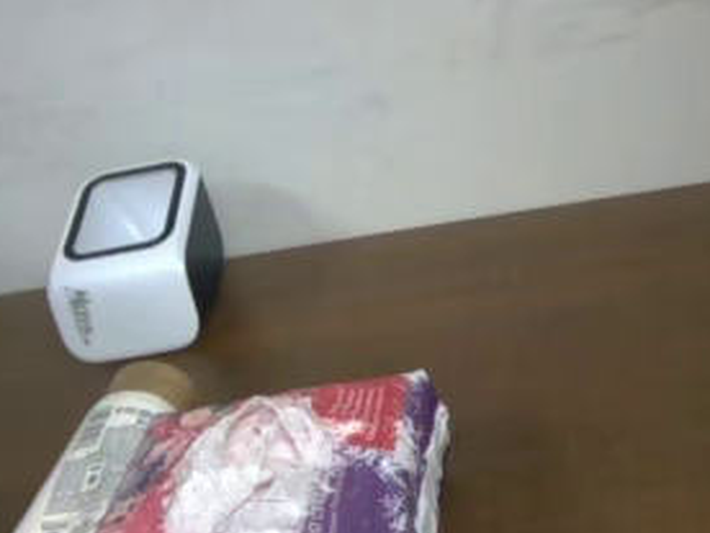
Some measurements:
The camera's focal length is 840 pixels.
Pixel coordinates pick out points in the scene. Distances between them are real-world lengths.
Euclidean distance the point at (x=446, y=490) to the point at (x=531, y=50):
328 mm.
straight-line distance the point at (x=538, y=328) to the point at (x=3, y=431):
318 mm.
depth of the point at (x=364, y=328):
519 mm.
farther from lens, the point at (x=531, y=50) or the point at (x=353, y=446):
The point at (x=531, y=50).
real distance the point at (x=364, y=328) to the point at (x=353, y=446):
210 mm.
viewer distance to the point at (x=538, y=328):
467 mm.
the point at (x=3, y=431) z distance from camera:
515 mm.
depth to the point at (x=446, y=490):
364 mm.
